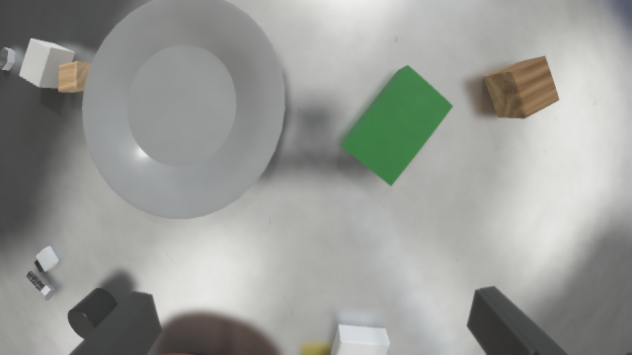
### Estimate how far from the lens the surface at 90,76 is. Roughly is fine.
About 0.17 meters from the camera.

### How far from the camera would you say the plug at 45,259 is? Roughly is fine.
Looks like 0.21 meters.

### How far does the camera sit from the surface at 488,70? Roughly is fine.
The camera is 0.19 meters from the surface at 488,70.

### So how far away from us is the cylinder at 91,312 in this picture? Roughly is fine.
It's about 0.19 meters away.

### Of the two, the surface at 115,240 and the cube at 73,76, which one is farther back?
The surface at 115,240, I'd say.

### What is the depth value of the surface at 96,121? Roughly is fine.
Depth: 0.18 meters.

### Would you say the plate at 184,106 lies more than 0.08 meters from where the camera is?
Yep

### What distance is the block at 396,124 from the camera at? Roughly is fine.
Estimated at 0.18 meters.

